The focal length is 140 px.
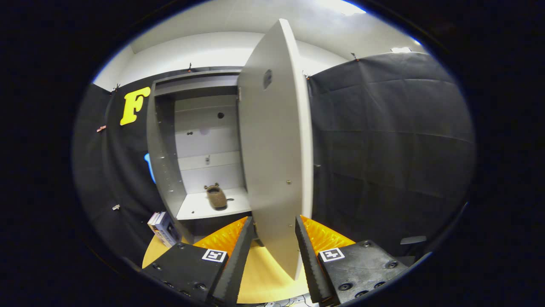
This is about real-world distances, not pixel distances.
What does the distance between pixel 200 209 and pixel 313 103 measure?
117.8 cm

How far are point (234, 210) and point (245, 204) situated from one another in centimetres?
6.5

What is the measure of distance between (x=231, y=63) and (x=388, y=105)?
1.13 m

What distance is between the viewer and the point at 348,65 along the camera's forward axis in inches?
26.91

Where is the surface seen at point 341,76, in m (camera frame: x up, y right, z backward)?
(0.699, 0.487, -0.773)

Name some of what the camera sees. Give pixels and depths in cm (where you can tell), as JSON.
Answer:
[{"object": "round light-wood tabletop", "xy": [263, 272]}, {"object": "cabinet door", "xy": [272, 170]}, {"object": "grey shoe cabinet", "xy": [163, 162], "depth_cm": 41.4}]

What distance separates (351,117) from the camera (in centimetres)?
81.9

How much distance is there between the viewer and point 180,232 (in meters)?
0.39

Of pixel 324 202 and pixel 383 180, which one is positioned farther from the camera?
pixel 324 202

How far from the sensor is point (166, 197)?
37.4cm

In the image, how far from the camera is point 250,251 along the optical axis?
1.821 ft

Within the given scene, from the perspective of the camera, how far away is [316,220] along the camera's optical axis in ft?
4.09

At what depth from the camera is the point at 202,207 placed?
50.7 cm

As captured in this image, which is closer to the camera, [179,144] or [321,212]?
[179,144]

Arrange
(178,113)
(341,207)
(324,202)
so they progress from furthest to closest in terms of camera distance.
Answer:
1. (324,202)
2. (341,207)
3. (178,113)

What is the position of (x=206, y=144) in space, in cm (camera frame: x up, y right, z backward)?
(8.6, -36.2, -66.2)

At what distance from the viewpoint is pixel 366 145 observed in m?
0.76

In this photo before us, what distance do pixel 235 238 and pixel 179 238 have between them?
0.87 metres
